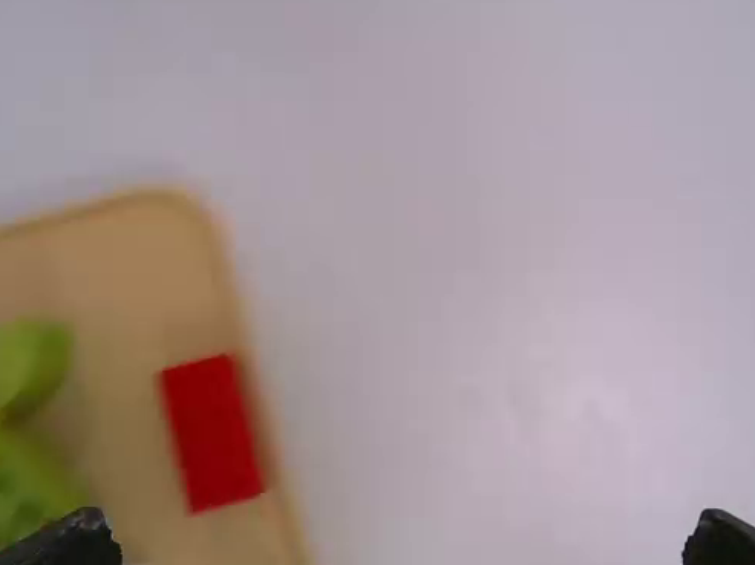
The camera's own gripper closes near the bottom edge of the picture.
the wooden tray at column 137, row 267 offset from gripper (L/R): Left: 12.3 centimetres.
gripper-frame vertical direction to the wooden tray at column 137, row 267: Down.
